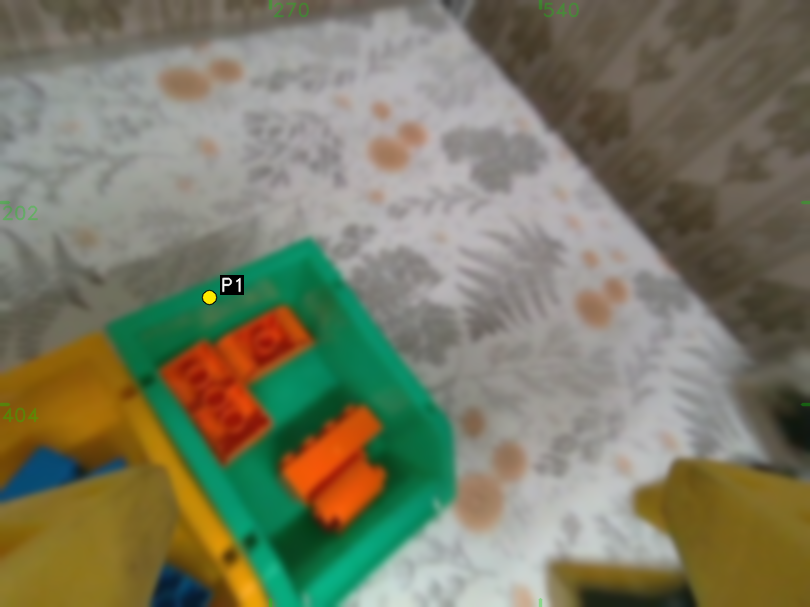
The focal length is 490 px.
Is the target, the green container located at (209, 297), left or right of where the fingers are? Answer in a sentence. That's left.
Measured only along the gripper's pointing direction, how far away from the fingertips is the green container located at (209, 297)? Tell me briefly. 16.6 cm ahead.
